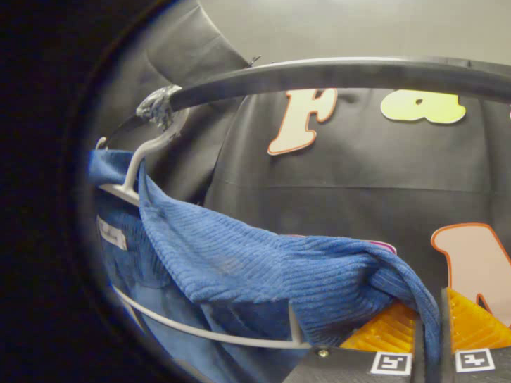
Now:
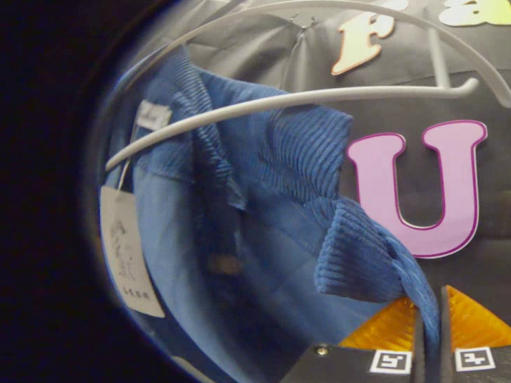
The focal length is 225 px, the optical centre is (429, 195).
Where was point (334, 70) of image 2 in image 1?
[270, 149]
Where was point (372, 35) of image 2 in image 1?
[312, 115]
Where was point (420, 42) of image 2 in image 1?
[353, 138]
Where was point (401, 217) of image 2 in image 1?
hidden
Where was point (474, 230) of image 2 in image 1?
hidden
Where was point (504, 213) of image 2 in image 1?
hidden
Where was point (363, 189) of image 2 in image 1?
hidden
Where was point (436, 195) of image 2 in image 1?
hidden
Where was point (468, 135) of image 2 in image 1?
hidden
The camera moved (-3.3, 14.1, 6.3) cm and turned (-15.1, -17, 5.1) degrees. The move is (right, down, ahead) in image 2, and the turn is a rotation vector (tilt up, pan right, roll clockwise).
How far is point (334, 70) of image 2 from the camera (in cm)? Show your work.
Same point in image 1: (270, 149)
Lens distortion: too large to triangulate
Depth ≈ 49.8 cm
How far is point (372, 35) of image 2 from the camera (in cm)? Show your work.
Same point in image 1: (312, 115)
Lens distortion: too large to triangulate
Depth ≈ 46.7 cm
